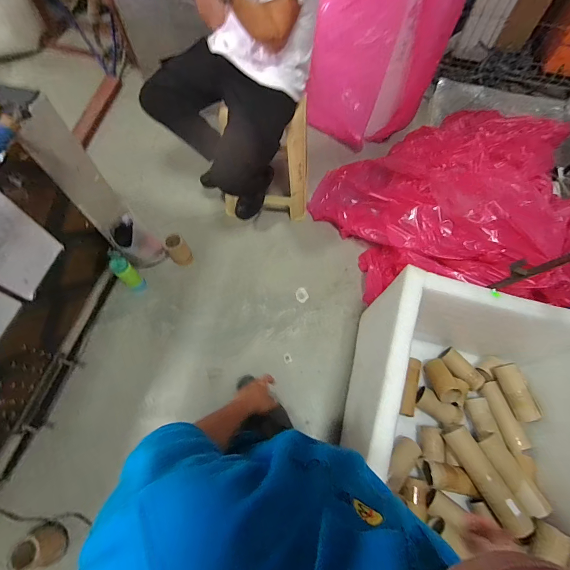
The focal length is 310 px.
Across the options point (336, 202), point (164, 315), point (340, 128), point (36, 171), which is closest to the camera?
point (36, 171)

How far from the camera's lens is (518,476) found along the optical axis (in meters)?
1.012

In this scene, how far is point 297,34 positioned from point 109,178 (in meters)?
1.338

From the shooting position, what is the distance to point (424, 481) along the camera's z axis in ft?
3.433

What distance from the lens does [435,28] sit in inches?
56.12

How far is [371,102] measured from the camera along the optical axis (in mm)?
1639

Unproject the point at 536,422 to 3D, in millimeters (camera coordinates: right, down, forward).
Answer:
(881, 480, 1098)

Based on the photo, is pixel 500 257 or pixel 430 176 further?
pixel 430 176

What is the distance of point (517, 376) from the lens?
1.133 meters

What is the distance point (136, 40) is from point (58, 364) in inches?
63.68

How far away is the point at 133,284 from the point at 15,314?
1.481ft

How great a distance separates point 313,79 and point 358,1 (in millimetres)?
380

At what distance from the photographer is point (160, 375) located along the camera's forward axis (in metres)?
1.369

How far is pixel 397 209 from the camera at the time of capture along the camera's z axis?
1.509 metres

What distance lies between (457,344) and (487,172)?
2.590ft

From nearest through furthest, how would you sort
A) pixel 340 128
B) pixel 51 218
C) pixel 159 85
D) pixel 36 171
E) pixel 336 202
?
pixel 36 171, pixel 51 218, pixel 159 85, pixel 336 202, pixel 340 128

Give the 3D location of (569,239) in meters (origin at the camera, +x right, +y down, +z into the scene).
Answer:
(1.149, -0.185, 1.267)

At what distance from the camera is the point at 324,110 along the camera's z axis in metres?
1.761

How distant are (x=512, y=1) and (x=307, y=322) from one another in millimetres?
2101

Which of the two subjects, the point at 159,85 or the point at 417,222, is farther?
the point at 417,222

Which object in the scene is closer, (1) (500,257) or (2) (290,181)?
(1) (500,257)

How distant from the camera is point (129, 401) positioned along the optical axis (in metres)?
1.328

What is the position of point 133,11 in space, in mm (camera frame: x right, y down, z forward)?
(-741, -1332, 1532)
